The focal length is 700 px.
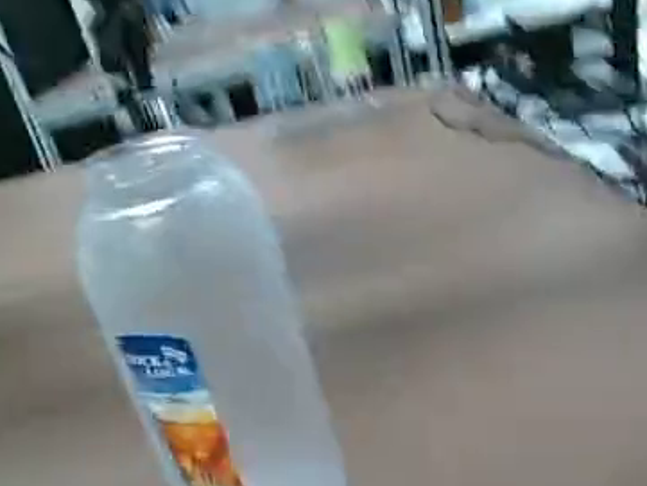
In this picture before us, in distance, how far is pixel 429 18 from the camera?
1447 mm

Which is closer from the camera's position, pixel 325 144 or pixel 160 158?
pixel 160 158

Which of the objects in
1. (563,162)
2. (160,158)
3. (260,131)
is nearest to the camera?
(160,158)

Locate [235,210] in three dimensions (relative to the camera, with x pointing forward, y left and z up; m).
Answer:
(0.290, 0.036, 0.013)

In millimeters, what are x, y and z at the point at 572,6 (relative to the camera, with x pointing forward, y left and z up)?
(1210, -434, 412)

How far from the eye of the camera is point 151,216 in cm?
27.6

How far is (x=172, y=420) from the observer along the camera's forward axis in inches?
12.07

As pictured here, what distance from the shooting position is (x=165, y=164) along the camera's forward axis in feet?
0.919

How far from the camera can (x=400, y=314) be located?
0.612 metres

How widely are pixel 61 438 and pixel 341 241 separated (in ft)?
1.218

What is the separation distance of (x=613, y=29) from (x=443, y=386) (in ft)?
2.536

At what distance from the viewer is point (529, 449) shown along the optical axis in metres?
0.420

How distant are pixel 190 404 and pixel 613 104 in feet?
2.892

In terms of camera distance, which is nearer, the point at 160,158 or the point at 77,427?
the point at 160,158

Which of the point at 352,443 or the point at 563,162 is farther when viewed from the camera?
the point at 563,162

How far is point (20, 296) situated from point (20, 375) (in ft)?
0.735

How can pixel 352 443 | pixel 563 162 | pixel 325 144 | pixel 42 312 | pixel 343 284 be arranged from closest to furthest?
pixel 352 443 < pixel 343 284 < pixel 42 312 < pixel 563 162 < pixel 325 144

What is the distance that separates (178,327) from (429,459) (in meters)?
0.219

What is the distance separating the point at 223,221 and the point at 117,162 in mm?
51

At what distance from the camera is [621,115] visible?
0.968 meters

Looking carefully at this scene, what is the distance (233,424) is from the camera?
30.5 centimetres

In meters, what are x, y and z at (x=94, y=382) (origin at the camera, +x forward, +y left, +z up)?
(0.628, 0.207, -0.127)

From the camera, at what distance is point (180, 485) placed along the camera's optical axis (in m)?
0.330
